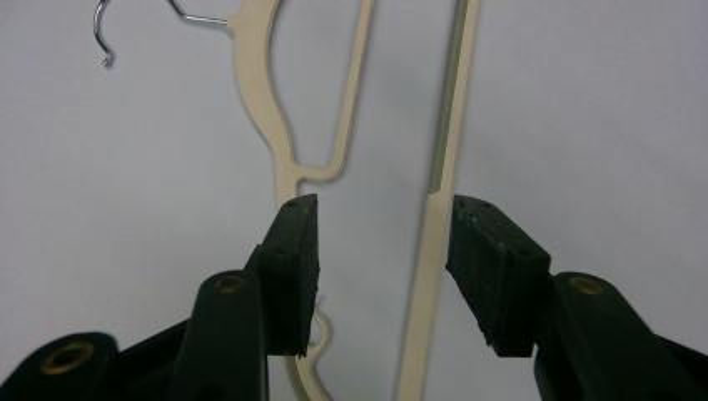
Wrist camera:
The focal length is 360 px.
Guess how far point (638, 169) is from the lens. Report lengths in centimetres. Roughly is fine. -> approximately 19 centimeters
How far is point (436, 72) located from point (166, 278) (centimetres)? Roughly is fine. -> approximately 18 centimeters
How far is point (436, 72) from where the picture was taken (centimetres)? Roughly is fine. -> approximately 20 centimeters
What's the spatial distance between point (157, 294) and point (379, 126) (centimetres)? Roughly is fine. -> approximately 15 centimeters
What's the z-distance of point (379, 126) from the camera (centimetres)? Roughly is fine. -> approximately 20 centimeters
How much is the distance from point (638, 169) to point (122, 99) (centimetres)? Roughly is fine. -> approximately 28 centimeters
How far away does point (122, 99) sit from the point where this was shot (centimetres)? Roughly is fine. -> approximately 20 centimeters
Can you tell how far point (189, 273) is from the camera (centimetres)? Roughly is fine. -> approximately 19 centimeters
